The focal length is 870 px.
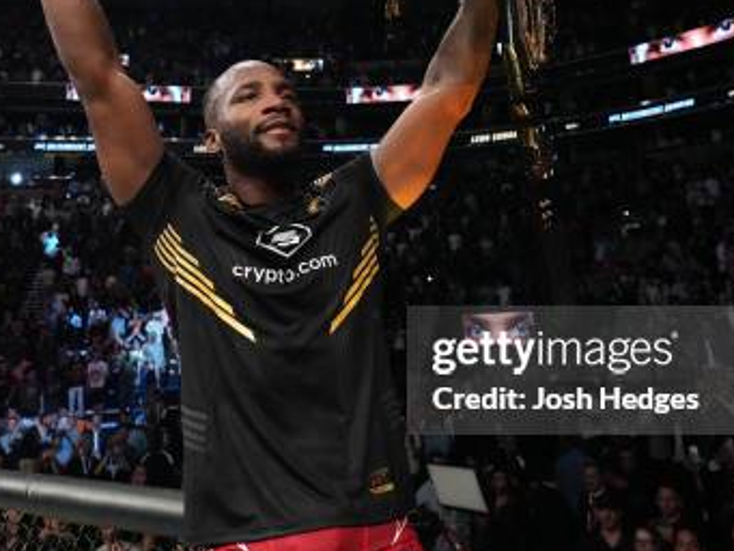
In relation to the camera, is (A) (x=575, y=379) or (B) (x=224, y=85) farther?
(A) (x=575, y=379)

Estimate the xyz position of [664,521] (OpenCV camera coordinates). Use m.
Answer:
(1.96, 1.63, 6.13)

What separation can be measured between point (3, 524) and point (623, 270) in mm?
16936

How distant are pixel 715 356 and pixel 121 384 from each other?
364 inches

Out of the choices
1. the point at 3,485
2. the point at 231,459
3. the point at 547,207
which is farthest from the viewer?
the point at 547,207

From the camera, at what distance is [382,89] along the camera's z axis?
1111 inches

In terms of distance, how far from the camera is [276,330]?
5.61 feet

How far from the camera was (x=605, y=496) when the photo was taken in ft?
20.7

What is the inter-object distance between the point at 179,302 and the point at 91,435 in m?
10.6

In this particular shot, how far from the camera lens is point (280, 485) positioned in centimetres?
162

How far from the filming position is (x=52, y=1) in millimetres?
1763

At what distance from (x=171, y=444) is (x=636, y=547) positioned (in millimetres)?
6105

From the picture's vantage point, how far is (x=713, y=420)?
32.2 feet

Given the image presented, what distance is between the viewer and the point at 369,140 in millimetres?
28800

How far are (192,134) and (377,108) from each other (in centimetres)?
636

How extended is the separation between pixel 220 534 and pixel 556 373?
901cm

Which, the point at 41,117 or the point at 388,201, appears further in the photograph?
the point at 41,117

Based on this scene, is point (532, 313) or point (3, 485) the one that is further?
point (532, 313)

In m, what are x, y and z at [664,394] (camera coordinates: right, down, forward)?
(3.18, 1.27, 9.87)

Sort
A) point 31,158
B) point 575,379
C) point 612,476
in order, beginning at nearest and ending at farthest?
1. point 612,476
2. point 575,379
3. point 31,158

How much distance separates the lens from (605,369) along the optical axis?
1008 cm

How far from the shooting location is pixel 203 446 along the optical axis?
1.66m

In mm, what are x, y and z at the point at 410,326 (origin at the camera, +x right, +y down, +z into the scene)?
(634, 757, 13431)
